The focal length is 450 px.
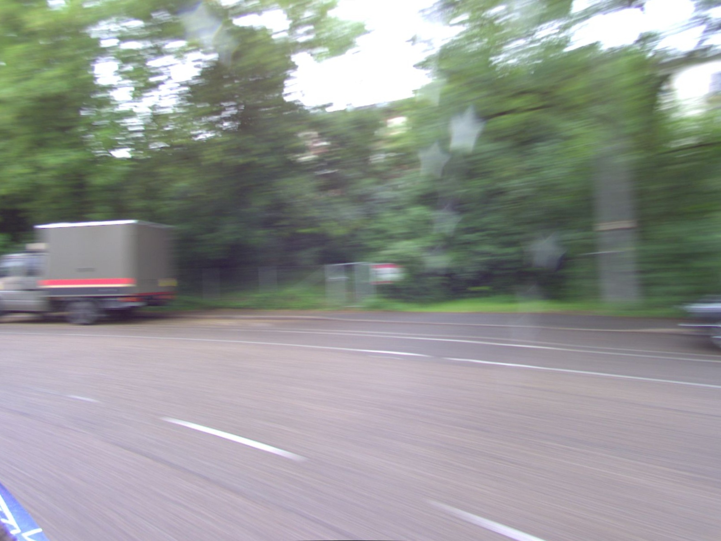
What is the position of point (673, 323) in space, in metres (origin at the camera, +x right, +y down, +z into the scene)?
(6.51, 1.07, 9.47)

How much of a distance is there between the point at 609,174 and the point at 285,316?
10.5 metres

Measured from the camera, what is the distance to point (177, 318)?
606 inches

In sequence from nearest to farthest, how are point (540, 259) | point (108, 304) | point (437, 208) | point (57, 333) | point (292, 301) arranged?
point (57, 333)
point (108, 304)
point (292, 301)
point (540, 259)
point (437, 208)

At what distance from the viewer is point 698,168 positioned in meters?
11.3

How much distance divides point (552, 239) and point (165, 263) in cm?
1369

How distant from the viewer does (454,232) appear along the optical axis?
65.3ft

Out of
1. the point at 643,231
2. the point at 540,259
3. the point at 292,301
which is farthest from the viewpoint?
the point at 540,259

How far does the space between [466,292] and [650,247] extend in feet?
31.2

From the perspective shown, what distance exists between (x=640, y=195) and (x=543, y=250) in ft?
17.6

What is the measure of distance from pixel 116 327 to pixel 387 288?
8.79m

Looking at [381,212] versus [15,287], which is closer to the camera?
[15,287]

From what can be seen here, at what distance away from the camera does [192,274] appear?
60.9ft

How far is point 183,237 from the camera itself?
15.5 metres

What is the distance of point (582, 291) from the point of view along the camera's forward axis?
1497cm

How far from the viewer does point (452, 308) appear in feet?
52.7

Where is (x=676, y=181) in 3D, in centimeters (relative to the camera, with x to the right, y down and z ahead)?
(747, -206, 1079)

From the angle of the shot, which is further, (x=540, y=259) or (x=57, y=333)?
(x=540, y=259)

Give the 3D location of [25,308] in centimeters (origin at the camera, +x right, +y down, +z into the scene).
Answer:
(-1056, 116, 1395)

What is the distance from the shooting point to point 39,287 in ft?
45.2

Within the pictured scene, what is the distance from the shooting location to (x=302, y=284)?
17.5m

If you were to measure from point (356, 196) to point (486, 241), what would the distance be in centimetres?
751

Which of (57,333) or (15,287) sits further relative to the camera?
(15,287)
